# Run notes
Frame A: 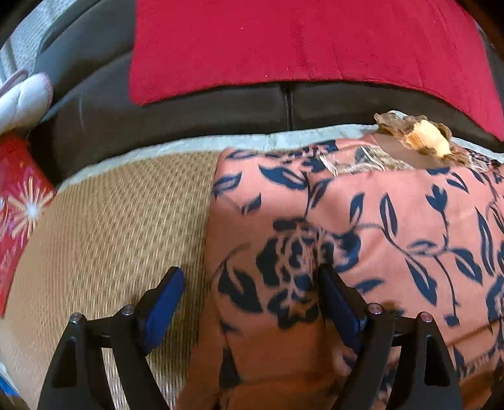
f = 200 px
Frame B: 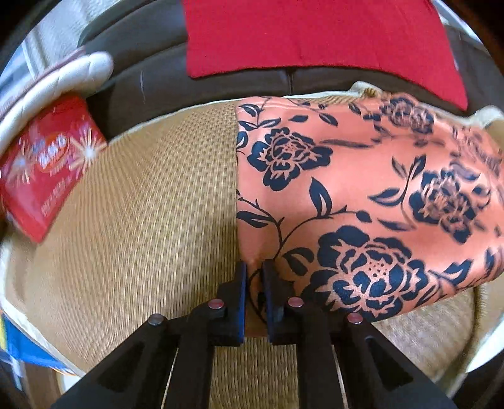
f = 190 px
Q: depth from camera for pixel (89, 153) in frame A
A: 25.0 cm
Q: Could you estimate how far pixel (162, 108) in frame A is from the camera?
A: 21.9 cm
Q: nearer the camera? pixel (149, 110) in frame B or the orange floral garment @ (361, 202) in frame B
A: the orange floral garment @ (361, 202) in frame B
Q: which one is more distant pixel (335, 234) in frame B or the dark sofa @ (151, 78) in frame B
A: the dark sofa @ (151, 78) in frame B
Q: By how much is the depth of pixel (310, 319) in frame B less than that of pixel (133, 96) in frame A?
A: 14.3 cm
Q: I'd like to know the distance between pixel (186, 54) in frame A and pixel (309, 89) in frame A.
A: 15.8 cm
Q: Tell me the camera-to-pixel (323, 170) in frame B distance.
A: 13.5 cm
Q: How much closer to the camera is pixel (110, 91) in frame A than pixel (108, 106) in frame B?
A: 10.1 cm
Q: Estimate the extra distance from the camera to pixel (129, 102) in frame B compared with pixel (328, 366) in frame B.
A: 27.2 cm
